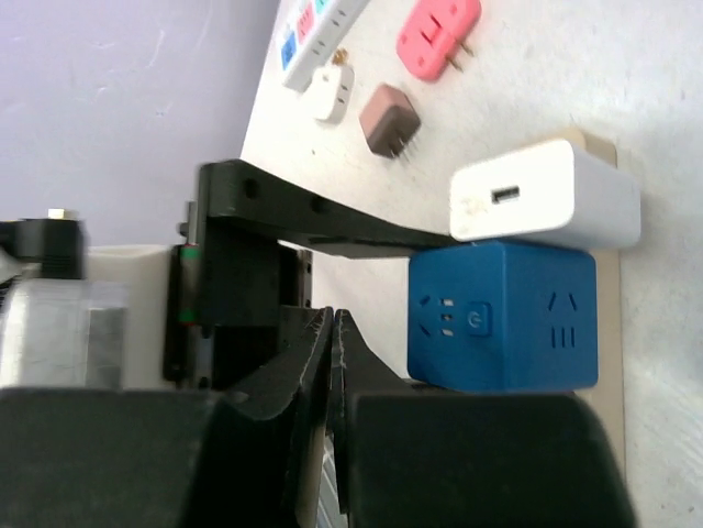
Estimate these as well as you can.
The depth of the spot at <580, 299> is 17.7 cm.
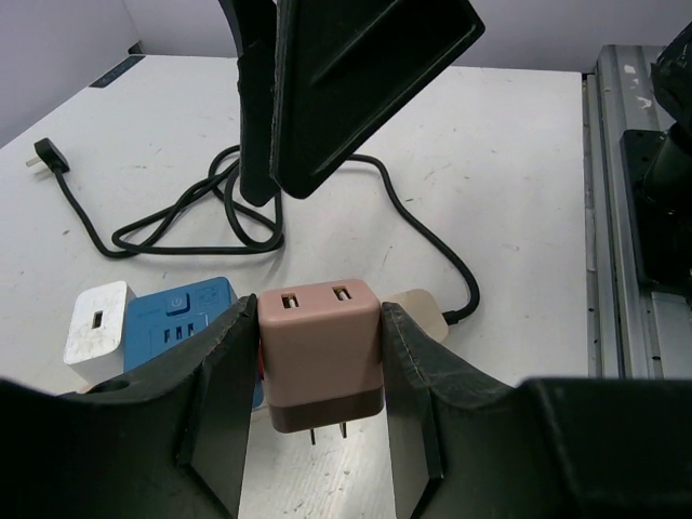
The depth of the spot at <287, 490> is 25.3 cm.
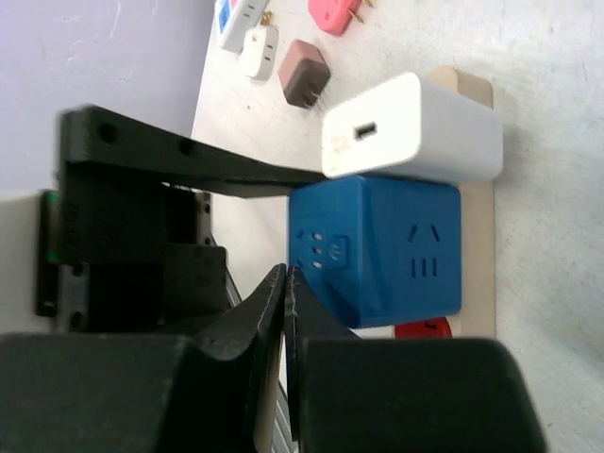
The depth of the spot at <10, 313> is 13.4 cm.
